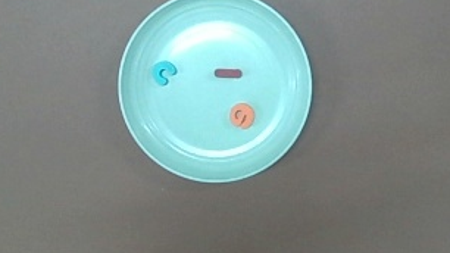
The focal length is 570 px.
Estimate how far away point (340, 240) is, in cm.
61.9
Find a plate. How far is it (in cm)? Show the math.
Position in the image: (216, 75)
Endpoints: (118, 86), (311, 86)
Apparent size = 311 - 118 = 193 px
True size ≈ 19.7 cm
Depth = focal length * true size / apparent size = 570 * 19.7 / 193 = 58.2 cm
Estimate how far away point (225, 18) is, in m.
0.588
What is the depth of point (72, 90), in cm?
60.6
